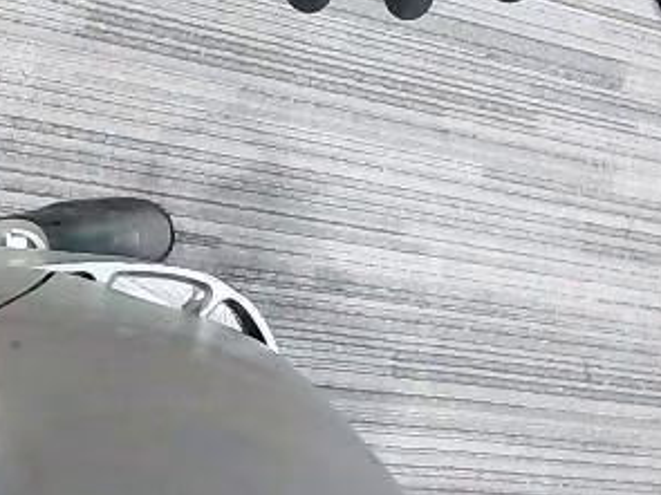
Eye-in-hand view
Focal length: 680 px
[request] What's the distance from my viewpoint to pixel 290,428? I need it in cm. Just the number.
[reply] 12.6
[request] does the camera sit more than 34 cm from pixel 213,332
Answer yes or no.
[reply] No
[request] Determine whether pixel 556,57 is positioned farther from the camera than pixel 54,386. Answer yes or no.
[reply] Yes
